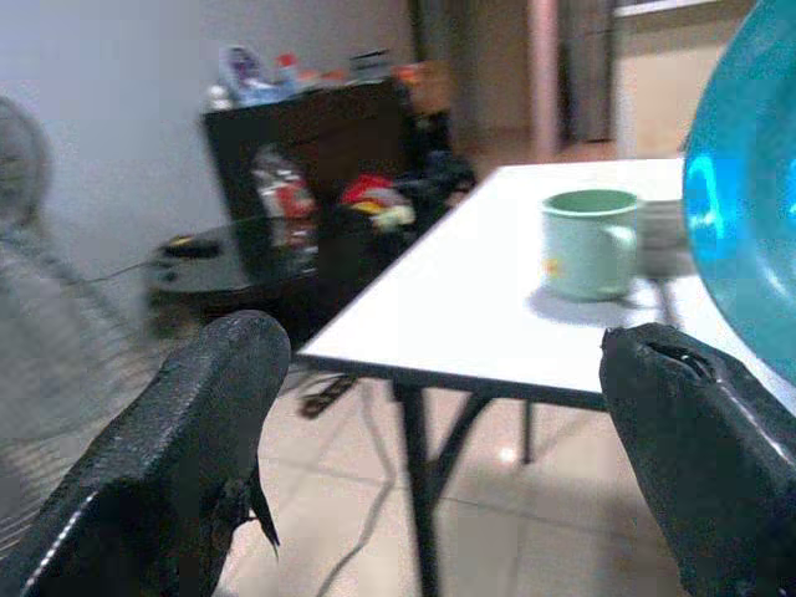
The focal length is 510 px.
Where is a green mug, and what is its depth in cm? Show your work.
Position in the image: (591, 240)
Opposite edges: (544, 245), (636, 245)
Apparent span = 636 - 544 = 92 px
Actual span ≈ 7.4 cm
Depth = focal length · actual span / apparent span = 510 · 7.4 / 92 = 41.0 cm
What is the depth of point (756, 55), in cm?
20.9
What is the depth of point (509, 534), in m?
0.906
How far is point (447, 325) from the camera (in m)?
0.435
